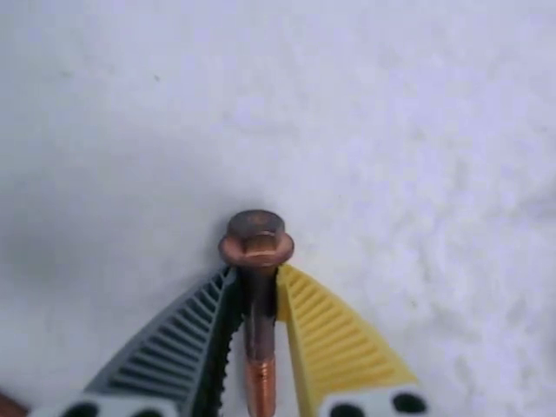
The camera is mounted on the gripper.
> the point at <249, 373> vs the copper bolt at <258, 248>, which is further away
For the point at <249, 373> versus the copper bolt at <258, 248>, the deeper object is the point at <249, 373>.
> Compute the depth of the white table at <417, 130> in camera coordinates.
Seen from the camera, the white table at <417, 130> lies at a depth of 0.117 m.
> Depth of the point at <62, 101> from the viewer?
The point at <62, 101> has a depth from the camera of 0.116 m.
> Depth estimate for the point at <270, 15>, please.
Seen from the camera, the point at <270, 15> lies at a depth of 0.109 m.
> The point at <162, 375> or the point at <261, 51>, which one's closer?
Looking at the point at <261, 51> and the point at <162, 375>, the camera sits closer to the point at <162, 375>.
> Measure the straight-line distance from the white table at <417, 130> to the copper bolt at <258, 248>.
A string stretched from the white table at <417, 130> to the copper bolt at <258, 248> would measure 0.059 m.
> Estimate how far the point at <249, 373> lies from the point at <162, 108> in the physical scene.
The distance separating the point at <162, 108> and the point at <249, 373> is roughly 0.092 m.
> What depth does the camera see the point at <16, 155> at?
The photo places the point at <16, 155> at a depth of 0.121 m.
